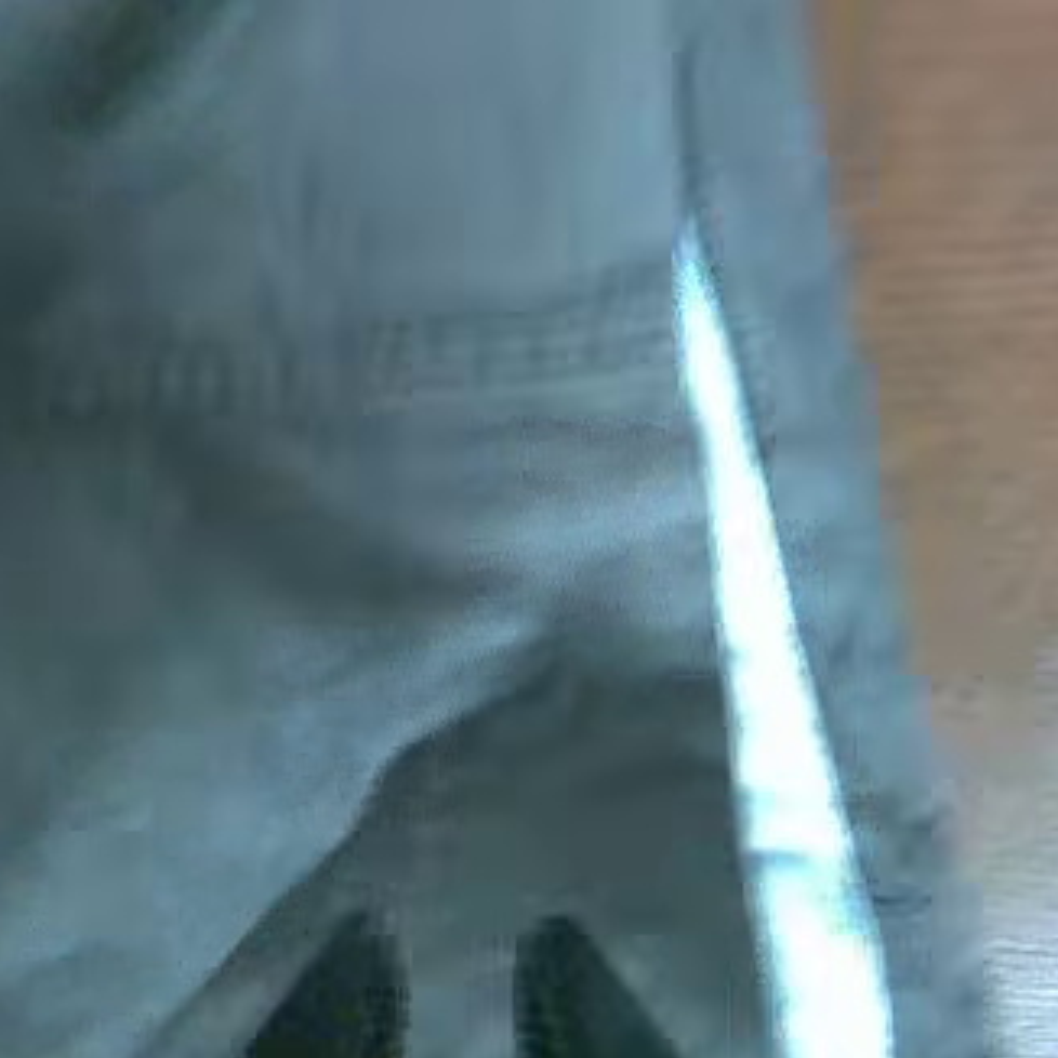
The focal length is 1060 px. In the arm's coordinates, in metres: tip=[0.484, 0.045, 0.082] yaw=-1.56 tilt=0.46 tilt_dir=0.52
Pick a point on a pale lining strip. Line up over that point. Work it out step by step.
Pale lining strip: pixel (774, 748)
Going straight down, the gripper lands at: (581, 764)
Error right in the image ~ 0.032 m
Error up in the image ~ 0.005 m
Image right, in the arm's axes = (cos(yaw), sin(yaw)) = (cos(-1.56), sin(-1.56)) = (0.011, -1.000)
Image up, in the arm's axes = (-sin(yaw), cos(yaw)) = (1.000, 0.011)
Move = error right * image right + error up * image up = 0.032 * (0.011, -1.000) + 0.005 * (1.000, 0.011) = (0.005, -0.032) m
Goal = tip + move = (0.484, 0.045) + (0.005, -0.032) = (0.489, 0.013) m
Distance to move = sqrt(0.005**2 + (-0.032)**2) = 0.032 m
Lined up to begin with (within 0.02 m)? 0.032 >= 0.02, so no
